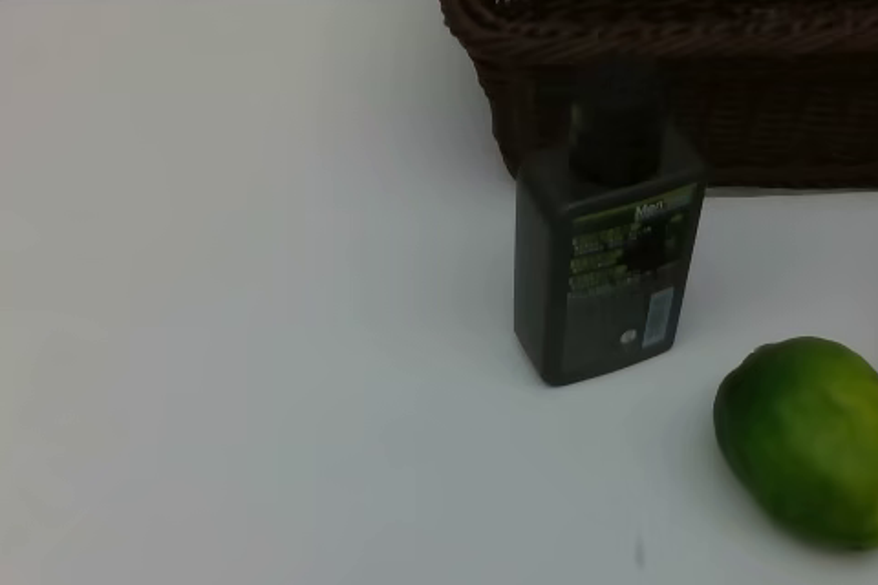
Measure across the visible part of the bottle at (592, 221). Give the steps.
True size: about 5.6 cm
Endpoints: (518, 219), (696, 226)
Apparent size = sqrt((696 - 518)^2 + (226 - 219)^2) = 178 px
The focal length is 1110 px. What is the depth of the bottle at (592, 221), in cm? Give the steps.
Distance from the camera = focal length * true size / apparent size = 1110 * 5.6 / 178 = 34.9 cm
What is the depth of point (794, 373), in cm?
33.9
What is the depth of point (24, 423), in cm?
39.7
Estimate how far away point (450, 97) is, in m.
0.52
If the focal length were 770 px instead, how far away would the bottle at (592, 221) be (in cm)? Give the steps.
Distance from the camera = focal length * true size / apparent size = 770 * 5.6 / 178 = 24.2 cm
